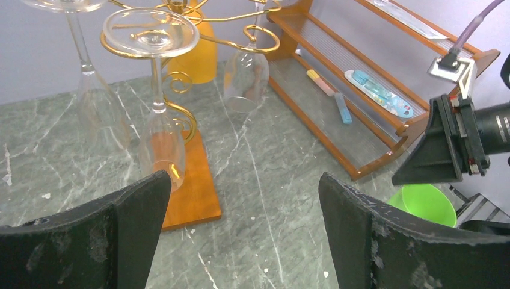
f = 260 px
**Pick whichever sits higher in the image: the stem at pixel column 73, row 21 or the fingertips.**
In the image, the stem at pixel column 73, row 21 appears higher than the fingertips.

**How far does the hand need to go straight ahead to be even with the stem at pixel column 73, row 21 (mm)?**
About 156mm, forward only.

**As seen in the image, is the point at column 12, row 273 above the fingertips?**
No.

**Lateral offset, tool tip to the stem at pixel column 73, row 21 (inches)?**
From here, 6in left.

